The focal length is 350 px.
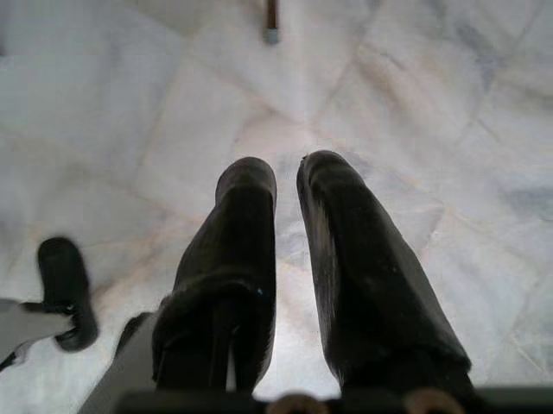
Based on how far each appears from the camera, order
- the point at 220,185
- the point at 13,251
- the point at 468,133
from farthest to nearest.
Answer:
the point at 468,133, the point at 13,251, the point at 220,185

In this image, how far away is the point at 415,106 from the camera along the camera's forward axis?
2.320ft

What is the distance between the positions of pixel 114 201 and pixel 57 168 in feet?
0.355

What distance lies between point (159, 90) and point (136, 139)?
3.82 inches

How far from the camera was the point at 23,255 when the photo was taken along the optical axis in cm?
60.5

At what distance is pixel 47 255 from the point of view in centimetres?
59.5

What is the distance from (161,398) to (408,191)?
71.6 centimetres

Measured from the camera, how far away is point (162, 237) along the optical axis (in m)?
0.639

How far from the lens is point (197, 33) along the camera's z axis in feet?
2.096

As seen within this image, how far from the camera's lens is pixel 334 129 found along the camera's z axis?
0.679m

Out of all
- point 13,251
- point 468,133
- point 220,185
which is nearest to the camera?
point 220,185

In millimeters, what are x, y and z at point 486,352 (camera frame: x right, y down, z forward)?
(457, 322, 755)

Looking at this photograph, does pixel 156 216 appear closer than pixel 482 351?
Yes

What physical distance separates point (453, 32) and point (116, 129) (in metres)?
0.693

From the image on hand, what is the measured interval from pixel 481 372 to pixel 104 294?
78.7 cm

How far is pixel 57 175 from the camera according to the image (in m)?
0.607

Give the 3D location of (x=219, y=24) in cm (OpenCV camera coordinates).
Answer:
(-10.3, -32.9, 64.4)

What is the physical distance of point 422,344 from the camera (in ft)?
0.247

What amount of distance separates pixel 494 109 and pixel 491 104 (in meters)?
0.014

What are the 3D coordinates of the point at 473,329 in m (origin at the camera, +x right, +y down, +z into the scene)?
(0.425, 0.270, 0.748)

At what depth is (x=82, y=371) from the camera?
629mm

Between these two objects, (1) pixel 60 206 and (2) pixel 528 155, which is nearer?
(1) pixel 60 206

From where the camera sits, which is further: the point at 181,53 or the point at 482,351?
the point at 482,351
